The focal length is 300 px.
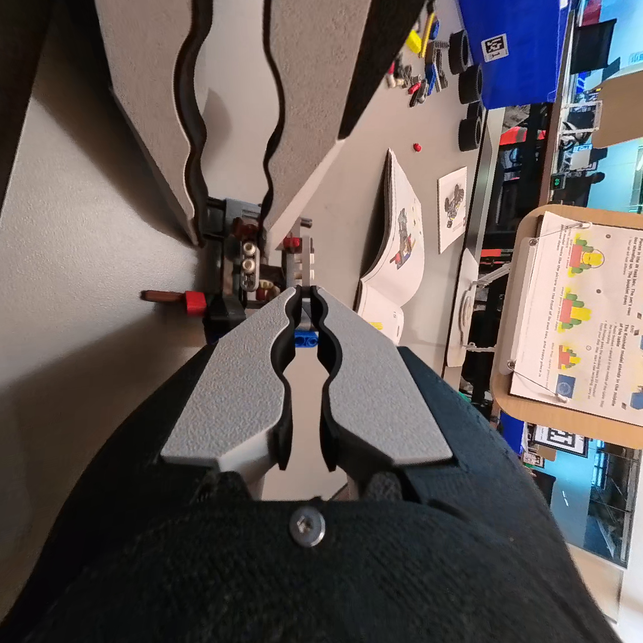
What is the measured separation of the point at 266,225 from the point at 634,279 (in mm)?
592

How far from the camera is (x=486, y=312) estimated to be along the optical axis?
1.762 m

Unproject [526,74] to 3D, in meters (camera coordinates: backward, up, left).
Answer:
(-0.475, 0.380, -0.313)

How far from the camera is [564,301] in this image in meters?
0.475

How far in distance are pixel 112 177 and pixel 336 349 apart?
0.107 m

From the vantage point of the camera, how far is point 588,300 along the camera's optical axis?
1.550 feet

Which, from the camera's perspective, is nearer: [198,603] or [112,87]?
[198,603]

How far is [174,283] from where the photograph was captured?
0.446ft

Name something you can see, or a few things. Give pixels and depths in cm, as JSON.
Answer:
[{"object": "printed sheet", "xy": [586, 325], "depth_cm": 47.0}, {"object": "open instruction booklet", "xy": [402, 235], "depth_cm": 29.2}, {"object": "blue bin", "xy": [512, 13], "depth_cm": 38.8}, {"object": "assembly", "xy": [248, 263], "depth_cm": 13.9}, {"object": "table", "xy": [83, 188], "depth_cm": 10.4}, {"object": "small leaflet", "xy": [451, 208], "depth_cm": 46.8}]

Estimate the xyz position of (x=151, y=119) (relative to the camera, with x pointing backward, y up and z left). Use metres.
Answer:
(-0.092, 0.064, 0.054)

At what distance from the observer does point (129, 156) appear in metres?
0.114

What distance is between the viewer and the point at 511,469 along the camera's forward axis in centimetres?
6.5

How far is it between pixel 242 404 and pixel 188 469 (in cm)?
1.9

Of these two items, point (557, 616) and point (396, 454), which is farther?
point (396, 454)

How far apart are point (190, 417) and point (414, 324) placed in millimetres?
370

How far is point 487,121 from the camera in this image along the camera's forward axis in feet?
1.964

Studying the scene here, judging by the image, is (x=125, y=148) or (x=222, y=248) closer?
(x=125, y=148)

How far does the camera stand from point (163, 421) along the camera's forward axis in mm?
69
